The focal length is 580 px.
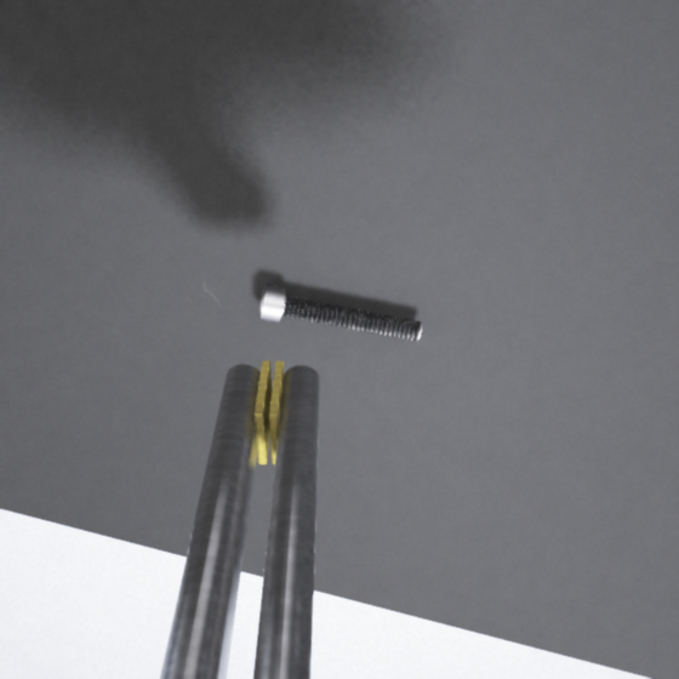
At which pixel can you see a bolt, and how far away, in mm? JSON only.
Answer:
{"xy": [335, 315], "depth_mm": 151}

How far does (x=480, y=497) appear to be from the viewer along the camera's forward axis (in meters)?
0.204

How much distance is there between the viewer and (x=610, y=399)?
0.177m

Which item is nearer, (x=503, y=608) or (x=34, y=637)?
(x=503, y=608)

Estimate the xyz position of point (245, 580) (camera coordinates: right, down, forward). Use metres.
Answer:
(-0.254, 0.651, 1.556)

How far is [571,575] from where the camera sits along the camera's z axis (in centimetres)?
23.4

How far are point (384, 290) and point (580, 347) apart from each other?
0.060 metres

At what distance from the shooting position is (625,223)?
0.143 metres

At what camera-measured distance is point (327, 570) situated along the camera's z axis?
0.754 feet

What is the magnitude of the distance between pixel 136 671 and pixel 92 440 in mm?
2047

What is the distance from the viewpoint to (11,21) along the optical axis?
0.378 ft

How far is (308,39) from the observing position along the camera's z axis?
0.118 meters

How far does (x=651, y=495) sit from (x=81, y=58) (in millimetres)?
217

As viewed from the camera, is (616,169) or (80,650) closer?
(616,169)

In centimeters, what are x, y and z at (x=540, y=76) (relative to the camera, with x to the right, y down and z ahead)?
(4.3, -5.6, 12.3)

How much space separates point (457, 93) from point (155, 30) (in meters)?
0.064

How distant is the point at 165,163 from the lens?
13.2cm

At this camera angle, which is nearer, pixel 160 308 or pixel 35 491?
pixel 160 308
